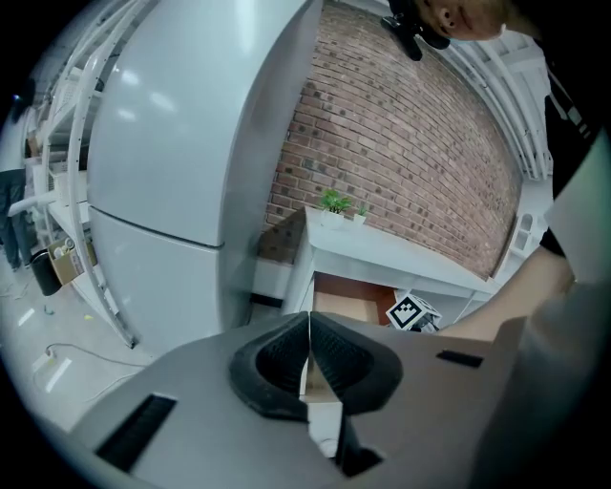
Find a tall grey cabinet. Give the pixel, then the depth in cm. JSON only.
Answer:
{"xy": [181, 161], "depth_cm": 16.3}

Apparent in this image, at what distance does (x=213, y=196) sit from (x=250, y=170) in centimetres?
13.7

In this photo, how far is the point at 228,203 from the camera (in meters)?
0.219

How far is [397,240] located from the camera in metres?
0.703

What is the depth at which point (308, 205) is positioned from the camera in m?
0.800

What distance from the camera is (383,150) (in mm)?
699

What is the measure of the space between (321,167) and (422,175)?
0.697m

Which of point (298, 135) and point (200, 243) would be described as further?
point (298, 135)

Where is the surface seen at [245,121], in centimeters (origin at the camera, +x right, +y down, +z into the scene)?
(-9.2, -18.6, 17.2)

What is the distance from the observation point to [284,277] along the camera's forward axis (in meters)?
0.911

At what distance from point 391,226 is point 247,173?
3.010 feet

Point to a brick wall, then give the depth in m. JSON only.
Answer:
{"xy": [402, 143], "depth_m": 0.682}

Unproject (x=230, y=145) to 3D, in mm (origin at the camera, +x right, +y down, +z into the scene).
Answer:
(-107, -138, 166)

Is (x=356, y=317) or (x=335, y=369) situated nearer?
(x=335, y=369)

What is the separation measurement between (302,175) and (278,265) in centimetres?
55.4

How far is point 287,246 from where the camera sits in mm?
880

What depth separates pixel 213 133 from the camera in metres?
0.156

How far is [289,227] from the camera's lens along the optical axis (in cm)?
83.8

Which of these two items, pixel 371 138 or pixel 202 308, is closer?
pixel 202 308
